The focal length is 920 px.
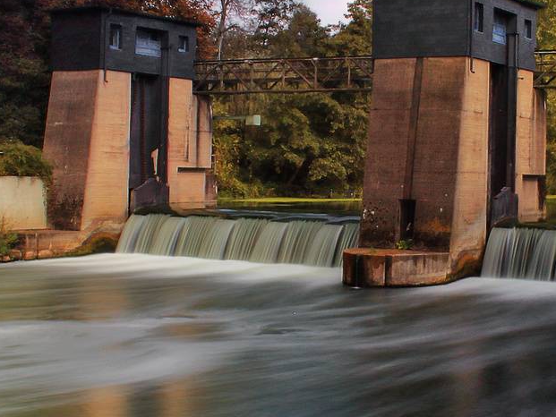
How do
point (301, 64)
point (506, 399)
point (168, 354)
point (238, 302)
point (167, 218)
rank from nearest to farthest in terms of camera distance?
point (506, 399), point (168, 354), point (238, 302), point (167, 218), point (301, 64)

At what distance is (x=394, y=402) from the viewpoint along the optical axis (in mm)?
11179

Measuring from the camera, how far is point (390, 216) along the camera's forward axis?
2076 centimetres

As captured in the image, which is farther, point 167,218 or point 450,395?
point 167,218

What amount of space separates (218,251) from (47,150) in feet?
19.6

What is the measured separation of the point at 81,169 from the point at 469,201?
1125 centimetres

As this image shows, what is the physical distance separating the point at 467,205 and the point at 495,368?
8.15 meters

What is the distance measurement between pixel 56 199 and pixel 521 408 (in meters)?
18.5

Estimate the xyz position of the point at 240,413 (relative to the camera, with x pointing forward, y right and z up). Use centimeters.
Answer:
(1080, -41, -237)

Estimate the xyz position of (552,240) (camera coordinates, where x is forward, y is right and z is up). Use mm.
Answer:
(20104, 6181, -718)

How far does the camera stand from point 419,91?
2074 cm

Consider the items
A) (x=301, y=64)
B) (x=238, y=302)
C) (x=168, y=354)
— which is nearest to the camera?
(x=168, y=354)

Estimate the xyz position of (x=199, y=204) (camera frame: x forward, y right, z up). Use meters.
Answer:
(30.29, -2.49, 0.15)

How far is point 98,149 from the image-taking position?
26192 mm

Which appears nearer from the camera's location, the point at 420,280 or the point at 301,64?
the point at 420,280

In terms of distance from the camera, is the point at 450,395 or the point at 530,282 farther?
the point at 530,282

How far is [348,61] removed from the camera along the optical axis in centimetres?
2842

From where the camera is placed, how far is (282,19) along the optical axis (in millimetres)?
52192

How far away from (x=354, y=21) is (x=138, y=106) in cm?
2254

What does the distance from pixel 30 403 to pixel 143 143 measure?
1744 cm

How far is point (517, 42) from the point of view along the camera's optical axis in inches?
884

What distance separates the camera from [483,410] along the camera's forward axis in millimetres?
10590

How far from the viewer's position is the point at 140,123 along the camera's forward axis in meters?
28.3
